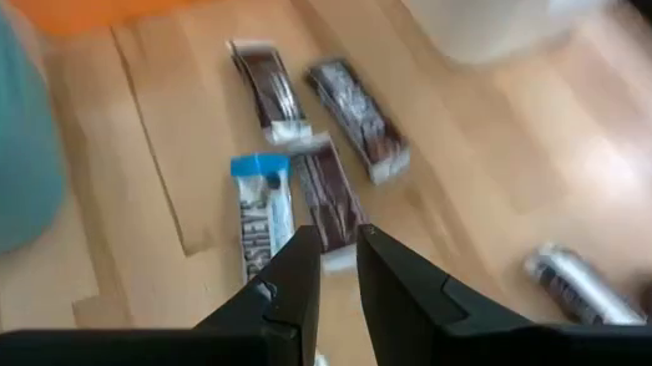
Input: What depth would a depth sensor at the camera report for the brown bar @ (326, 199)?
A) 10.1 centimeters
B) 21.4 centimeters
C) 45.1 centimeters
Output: B
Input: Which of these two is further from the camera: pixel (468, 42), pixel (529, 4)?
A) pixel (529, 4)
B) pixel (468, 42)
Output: B
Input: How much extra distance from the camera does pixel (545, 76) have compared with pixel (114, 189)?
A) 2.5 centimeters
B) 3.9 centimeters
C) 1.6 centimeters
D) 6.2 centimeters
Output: D
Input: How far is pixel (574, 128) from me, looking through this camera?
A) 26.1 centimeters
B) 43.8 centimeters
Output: A
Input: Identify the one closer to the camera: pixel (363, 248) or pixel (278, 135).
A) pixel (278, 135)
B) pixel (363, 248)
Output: B
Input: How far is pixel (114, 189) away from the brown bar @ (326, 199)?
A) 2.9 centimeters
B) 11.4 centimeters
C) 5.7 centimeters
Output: B
